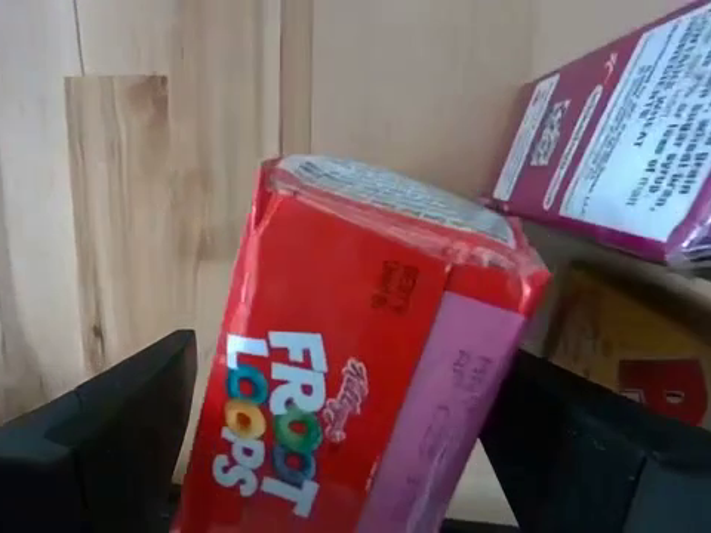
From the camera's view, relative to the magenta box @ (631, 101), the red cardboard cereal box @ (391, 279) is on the left.
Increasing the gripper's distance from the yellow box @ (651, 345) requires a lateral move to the left.
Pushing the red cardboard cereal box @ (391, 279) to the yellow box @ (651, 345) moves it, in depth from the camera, farther
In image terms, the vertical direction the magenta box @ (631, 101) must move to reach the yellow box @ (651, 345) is down.
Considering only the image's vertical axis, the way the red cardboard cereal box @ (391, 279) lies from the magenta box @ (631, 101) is down.
